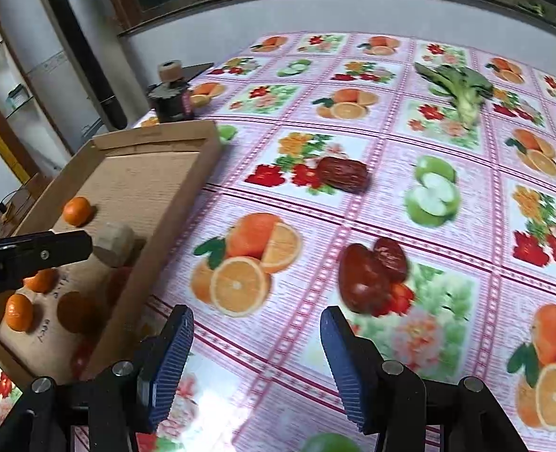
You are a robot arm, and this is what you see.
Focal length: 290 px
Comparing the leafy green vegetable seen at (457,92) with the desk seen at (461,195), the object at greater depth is the leafy green vegetable.
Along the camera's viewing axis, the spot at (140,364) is 75 mm out.
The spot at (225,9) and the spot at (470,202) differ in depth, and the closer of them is the spot at (470,202).
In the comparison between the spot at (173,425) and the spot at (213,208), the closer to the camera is the spot at (173,425).
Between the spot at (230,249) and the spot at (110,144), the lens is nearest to the spot at (230,249).
